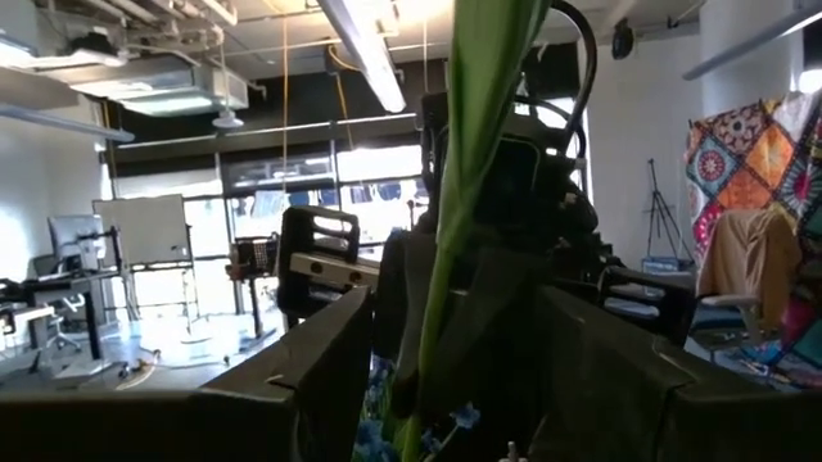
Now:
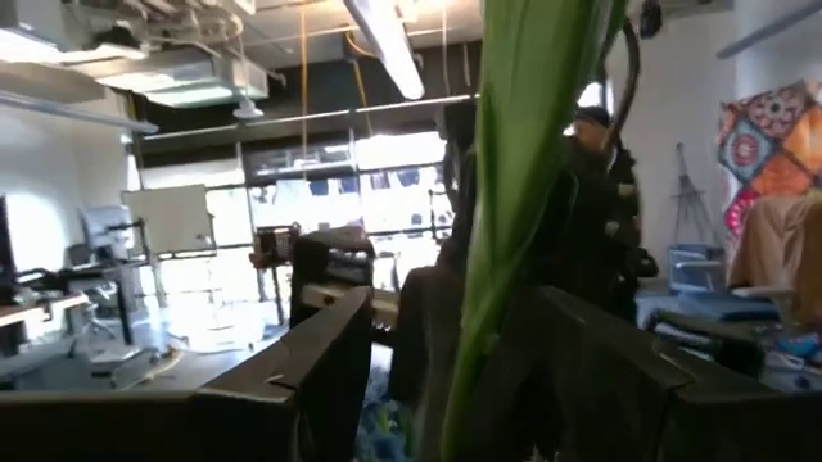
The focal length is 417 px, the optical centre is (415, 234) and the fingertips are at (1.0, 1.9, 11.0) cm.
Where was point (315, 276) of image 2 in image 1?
[300, 250]
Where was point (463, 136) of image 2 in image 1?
[438, 124]
